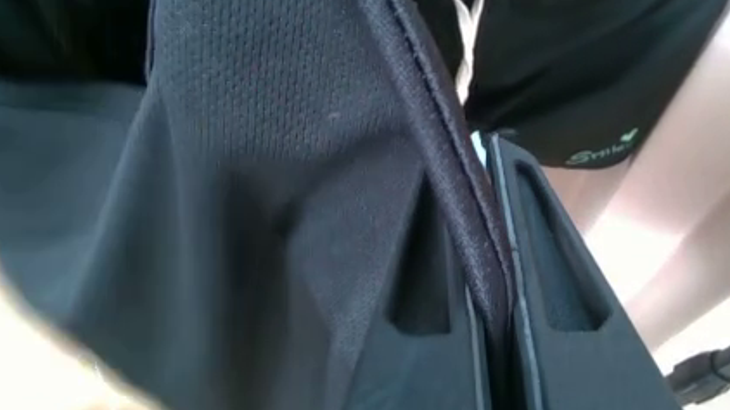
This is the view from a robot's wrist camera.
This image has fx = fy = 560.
Compute the depth of pixel (566, 121) in camera coordinates.
That's 56.9 centimeters.
Compute the depth of pixel (523, 97) in camera coordinates.
That's 55.2 centimeters.
Compute the depth of pixel (284, 208) in camera coordinates.
That's 16.0 centimeters.
